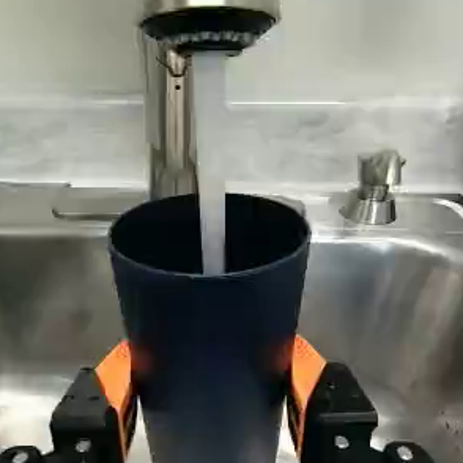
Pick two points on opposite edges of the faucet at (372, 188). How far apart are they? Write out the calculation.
True size: about 6.7 cm
Endpoints: (366, 224), (379, 151)
Size in pixels = sqrt((379 - 366)^2 + (224 - 151)^2) = 74 px
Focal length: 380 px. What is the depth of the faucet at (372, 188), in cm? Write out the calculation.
Distance = focal length * true size / size in pixels = 380 * 6.7 / 74 = 34.4 cm
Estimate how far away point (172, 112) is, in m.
0.29
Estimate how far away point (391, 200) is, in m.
0.36
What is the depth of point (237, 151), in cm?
43.0
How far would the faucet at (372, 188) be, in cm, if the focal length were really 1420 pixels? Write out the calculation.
Distance = focal length * true size / size in pixels = 1420 * 6.7 / 74 = 128.6 cm
